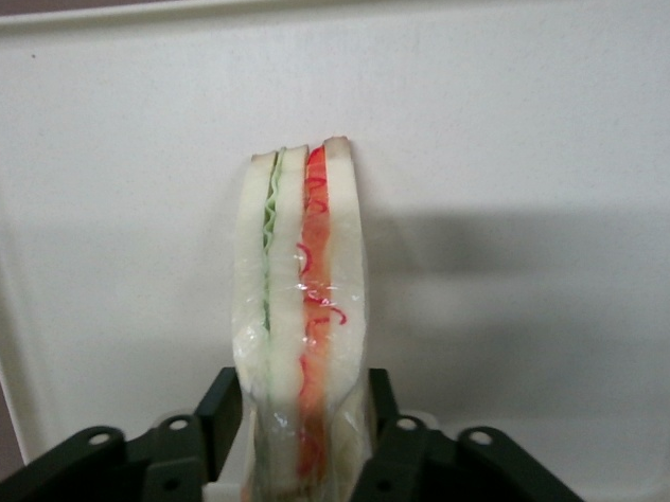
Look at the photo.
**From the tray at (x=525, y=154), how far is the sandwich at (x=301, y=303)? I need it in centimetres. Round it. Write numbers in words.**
Twelve centimetres

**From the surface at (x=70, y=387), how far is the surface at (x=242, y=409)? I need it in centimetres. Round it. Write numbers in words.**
Fourteen centimetres

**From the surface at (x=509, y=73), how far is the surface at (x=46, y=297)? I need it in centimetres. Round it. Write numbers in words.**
Twenty-six centimetres

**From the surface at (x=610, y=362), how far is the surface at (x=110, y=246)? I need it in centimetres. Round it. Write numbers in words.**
Twenty-six centimetres

